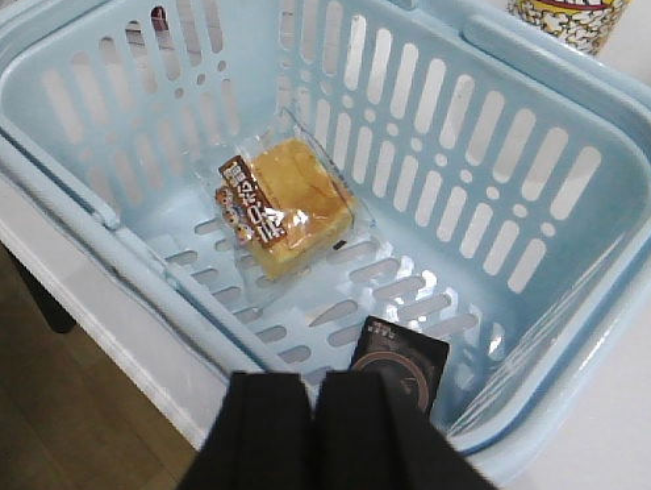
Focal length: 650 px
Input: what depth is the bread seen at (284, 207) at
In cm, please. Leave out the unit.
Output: 41.9
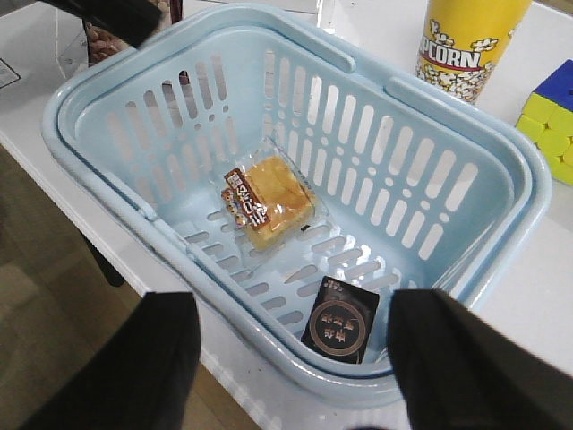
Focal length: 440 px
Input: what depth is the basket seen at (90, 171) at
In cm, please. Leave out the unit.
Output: 28.3
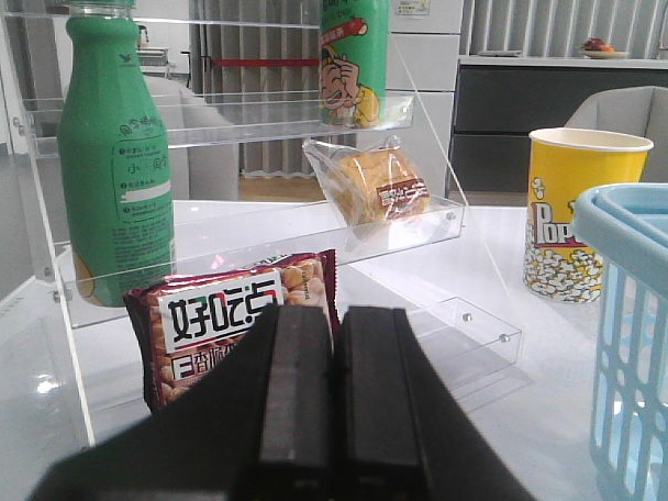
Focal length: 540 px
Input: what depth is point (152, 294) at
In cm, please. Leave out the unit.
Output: 32.2
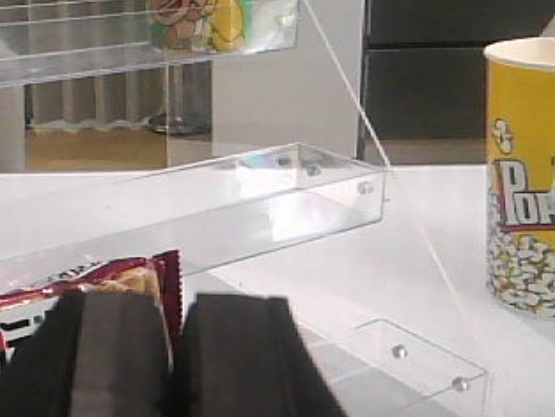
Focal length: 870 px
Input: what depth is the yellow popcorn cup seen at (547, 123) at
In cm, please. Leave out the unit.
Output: 58.5
